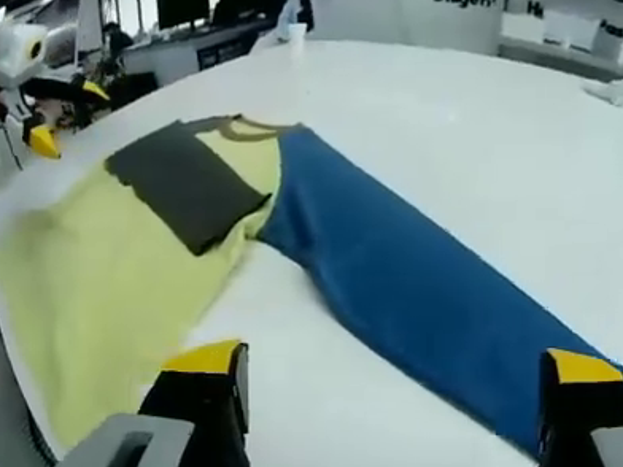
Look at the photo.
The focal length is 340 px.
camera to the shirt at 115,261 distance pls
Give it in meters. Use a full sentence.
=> The camera sees the shirt at 115,261 at a depth of 0.278 m.
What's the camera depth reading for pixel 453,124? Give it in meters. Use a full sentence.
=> By my estimate, pixel 453,124 is 0.422 m from the camera.
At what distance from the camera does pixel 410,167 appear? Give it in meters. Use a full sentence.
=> Pixel 410,167 appears at a camera distance of 0.344 m.
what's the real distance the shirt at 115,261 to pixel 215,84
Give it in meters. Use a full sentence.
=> Measured in 3D, the distance from the shirt at 115,261 to pixel 215,84 is 0.569 m.
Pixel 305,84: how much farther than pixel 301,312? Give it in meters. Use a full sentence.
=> The range offset of pixel 305,84 beyond pixel 301,312 is 0.400 m.
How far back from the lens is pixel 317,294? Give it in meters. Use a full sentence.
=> The camera sees pixel 317,294 at a depth of 0.233 m.
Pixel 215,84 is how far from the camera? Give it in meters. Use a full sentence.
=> From the lens, pixel 215,84 is about 0.712 m away.
